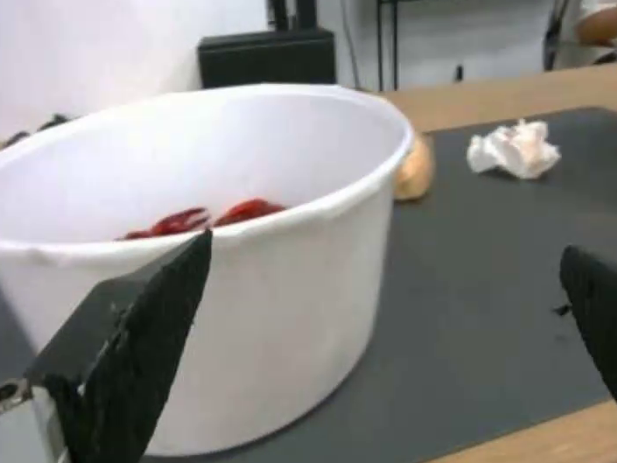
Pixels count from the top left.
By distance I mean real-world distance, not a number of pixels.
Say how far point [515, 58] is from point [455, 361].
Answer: ~352.6 cm
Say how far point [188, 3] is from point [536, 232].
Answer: ~61.7 cm
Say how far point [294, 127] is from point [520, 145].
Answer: ~22.8 cm
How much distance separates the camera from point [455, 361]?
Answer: ~22.5 cm
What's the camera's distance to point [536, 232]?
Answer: ~32.1 cm
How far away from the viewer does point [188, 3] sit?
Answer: ~72.5 cm
